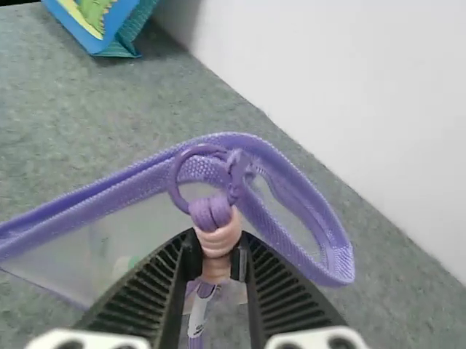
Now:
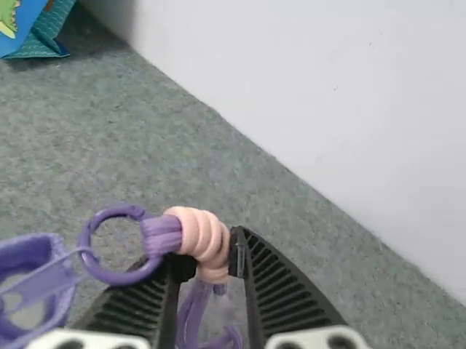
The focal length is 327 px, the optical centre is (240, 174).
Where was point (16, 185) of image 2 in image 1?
[105, 157]
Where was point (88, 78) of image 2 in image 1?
[157, 76]
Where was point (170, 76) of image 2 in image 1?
[224, 79]
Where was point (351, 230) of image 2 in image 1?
[379, 222]
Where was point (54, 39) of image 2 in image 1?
[131, 42]
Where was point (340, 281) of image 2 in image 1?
[368, 263]
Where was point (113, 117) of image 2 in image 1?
[177, 109]
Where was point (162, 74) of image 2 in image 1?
[217, 77]
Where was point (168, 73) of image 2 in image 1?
[223, 76]
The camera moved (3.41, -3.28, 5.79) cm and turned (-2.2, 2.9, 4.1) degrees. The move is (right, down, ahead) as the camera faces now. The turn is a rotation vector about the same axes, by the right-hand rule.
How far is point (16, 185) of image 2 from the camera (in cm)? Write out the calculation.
In image 1: (105, 157)
Lens distortion: small
Without the rotation = (105, 157) rotated by (2.2, -2.9, -4.1) degrees = (84, 154)
Shift in x = 84 - 16 = 68 px
Pixels from centre = 84 - 240 = -156 px
Depth = (focal length * move right - pixels from centre * move ahead) / shift = (327 * 3.41 - (-156) * 5.79) / 68 = (1115.07 - (-903.24)) / 68 = 2018.31 / 68 = 29.7 cm
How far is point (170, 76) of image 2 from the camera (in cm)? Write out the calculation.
In image 1: (224, 79)
Lens distortion: small
Without the rotation = (224, 79) rotated by (2.2, -2.9, -4.1) degrees = (200, 67)
Shift in x = 200 - 170 = 30 px
Pixels from centre = 200 - 240 = -40 px
Depth = (focal length * move right - pixels from centre * move ahead) / shift = (327 * 3.41 - (-40) * 5.79) / 30 = (1115.07 - (-231.6)) / 30 = 1346.67 / 30 = 44.9 cm
